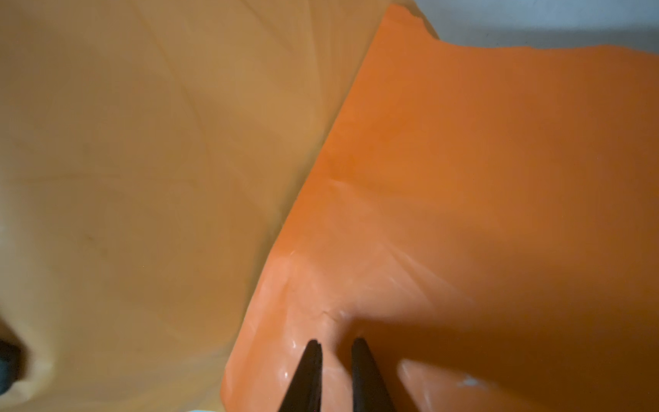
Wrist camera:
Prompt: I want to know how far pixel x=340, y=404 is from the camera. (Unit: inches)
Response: Depth: 3.6 inches.

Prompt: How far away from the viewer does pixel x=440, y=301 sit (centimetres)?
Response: Estimated at 8.6 centimetres.

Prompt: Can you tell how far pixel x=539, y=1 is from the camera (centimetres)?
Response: It's about 13.8 centimetres away.

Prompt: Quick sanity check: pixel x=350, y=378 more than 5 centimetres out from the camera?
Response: yep

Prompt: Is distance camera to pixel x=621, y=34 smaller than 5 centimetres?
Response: nope

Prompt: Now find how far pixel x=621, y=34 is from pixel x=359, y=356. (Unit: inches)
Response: Roughly 7.1 inches.

